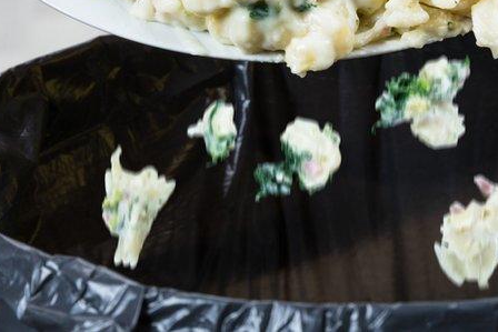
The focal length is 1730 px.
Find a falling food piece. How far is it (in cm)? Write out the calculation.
Pixel: (132, 207)
Endpoints: (120, 149), (126, 265)
Size in the image = √((126 - 120)² + (265 - 149)²) = 116 px
Physical size ≈ 5.2 cm
Distance from the camera = focal length × physical size / size in the image = 1730 × 5.2 / 116 = 77.6 cm
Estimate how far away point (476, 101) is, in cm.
86.2
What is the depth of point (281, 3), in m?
0.65
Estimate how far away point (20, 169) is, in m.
0.76
